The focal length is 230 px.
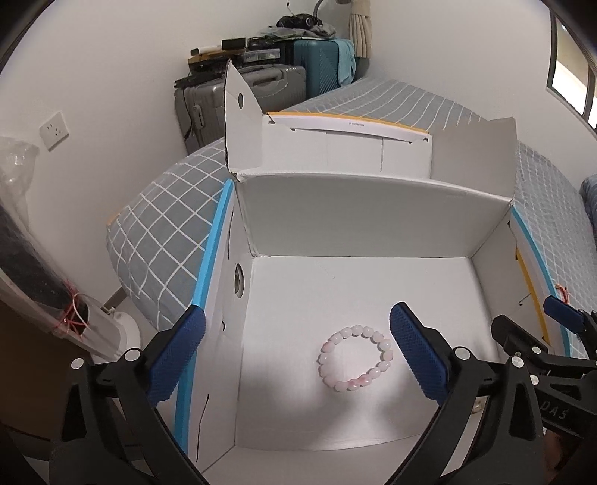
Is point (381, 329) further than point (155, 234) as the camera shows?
No

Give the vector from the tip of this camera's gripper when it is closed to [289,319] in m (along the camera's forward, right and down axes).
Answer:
(0.102, -0.007, 0.042)

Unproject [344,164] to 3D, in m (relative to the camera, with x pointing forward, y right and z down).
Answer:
(0.397, 0.086, -0.148)

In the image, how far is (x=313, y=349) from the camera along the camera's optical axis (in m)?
0.213

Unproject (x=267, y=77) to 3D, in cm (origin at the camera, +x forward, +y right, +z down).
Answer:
(60.2, -9.7, -55.3)

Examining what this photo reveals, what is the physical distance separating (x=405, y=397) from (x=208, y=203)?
1.202 feet

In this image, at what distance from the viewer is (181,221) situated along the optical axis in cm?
31.2

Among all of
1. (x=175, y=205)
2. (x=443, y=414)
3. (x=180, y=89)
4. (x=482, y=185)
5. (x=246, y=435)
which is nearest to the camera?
(x=443, y=414)

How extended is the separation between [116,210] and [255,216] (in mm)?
743

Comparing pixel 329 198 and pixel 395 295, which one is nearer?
pixel 329 198

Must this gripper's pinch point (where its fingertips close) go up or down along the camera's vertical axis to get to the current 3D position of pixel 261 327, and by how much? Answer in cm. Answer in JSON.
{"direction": "down", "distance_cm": 5.0}

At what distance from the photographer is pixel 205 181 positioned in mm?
363

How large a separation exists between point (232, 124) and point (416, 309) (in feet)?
0.917

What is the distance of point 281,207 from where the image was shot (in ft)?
0.711

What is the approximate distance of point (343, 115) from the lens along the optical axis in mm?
375

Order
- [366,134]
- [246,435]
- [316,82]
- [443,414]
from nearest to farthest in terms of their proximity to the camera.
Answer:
[443,414], [246,435], [366,134], [316,82]

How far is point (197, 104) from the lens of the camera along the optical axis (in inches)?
21.13

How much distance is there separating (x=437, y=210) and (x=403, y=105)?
79.8 centimetres

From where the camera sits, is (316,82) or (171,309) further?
(316,82)

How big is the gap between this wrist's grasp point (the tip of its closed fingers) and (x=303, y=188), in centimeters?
10.9

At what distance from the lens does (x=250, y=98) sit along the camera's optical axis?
25.0 centimetres

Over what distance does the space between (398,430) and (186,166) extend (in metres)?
0.525

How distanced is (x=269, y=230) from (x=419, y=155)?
1.162 ft

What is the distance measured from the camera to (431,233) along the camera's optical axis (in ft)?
0.796

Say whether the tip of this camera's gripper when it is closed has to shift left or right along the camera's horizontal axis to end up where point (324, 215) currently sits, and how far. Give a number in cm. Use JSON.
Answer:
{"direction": "right", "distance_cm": 2.7}

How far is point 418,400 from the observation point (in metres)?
0.172

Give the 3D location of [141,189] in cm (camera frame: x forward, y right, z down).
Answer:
(68.6, -57.3, -20.7)
